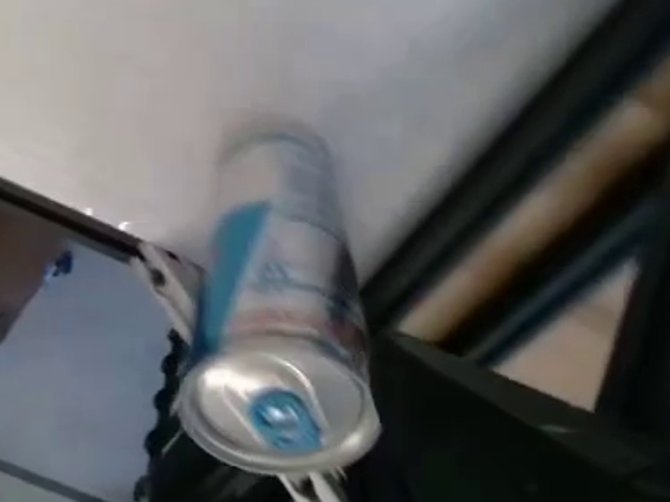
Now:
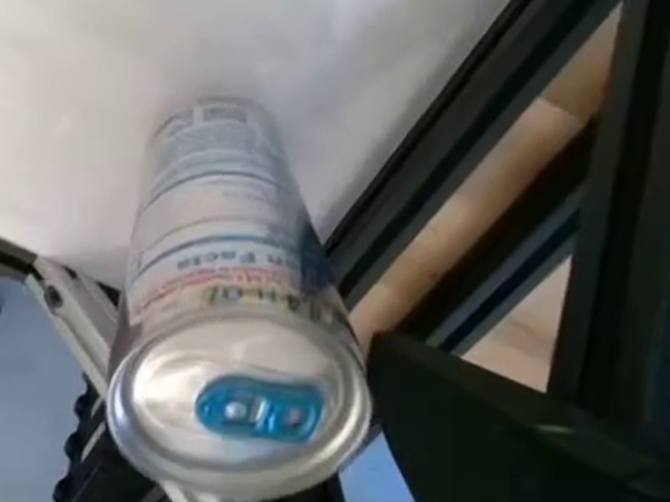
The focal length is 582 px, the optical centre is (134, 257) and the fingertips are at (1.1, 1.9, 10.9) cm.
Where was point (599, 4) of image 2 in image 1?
out of view
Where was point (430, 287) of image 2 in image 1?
[509, 274]
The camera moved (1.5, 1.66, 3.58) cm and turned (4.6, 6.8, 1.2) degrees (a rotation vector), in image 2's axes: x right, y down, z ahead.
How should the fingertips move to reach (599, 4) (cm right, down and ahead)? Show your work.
In image 1: out of view, so can't triangulate
Depth by eye: about 17.9 cm
Right of the camera: about 14.5 cm
Down from the camera: about -7.9 cm
Offset = (right, down, depth) - fingertips = (14.5, -7.9, 17.9) - (1.1, 1.9, 10.9) = (13.4, -9.8, 7.0) cm
Between the fingers? no
